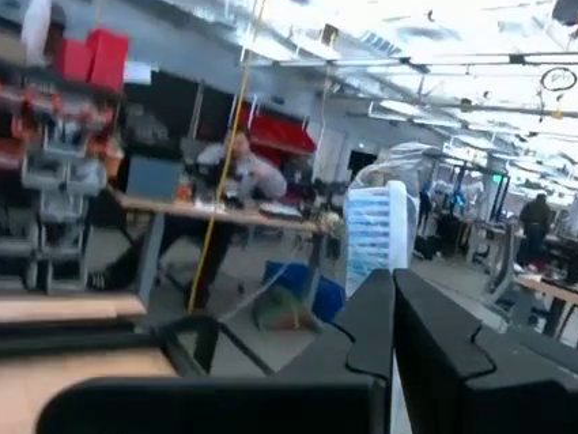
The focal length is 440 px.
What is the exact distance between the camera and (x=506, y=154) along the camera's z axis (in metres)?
5.123

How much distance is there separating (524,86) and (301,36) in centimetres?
264.2

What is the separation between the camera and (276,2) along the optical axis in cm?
459.9

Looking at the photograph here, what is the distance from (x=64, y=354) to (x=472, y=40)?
16.655ft

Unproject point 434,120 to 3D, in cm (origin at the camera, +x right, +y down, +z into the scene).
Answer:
(186.6, -123.8, 545.5)

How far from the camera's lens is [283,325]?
121.33 inches

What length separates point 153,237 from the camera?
2556 mm

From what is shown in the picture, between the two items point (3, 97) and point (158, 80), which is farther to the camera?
point (158, 80)

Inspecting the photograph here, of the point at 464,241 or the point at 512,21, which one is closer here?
the point at 512,21

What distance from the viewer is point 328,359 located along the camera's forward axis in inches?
2.47

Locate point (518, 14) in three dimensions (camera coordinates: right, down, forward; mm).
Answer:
(2237, -1982, 4008)

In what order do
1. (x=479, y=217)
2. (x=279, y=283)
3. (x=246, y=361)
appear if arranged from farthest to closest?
(x=479, y=217)
(x=279, y=283)
(x=246, y=361)

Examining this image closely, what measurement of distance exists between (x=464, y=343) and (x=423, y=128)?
584.7cm

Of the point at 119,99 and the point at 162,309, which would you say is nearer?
the point at 119,99

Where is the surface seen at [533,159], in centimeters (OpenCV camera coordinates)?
(292.9, -68.5, 494.1)

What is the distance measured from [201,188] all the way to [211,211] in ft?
1.490

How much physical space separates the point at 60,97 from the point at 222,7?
10.463 ft

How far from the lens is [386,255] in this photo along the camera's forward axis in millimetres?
105

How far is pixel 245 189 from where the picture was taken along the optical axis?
2736 mm

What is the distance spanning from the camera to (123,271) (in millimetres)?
2927

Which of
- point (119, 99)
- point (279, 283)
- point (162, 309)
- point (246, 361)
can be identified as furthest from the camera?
point (279, 283)

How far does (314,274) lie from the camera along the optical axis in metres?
3.289

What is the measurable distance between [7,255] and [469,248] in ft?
15.789
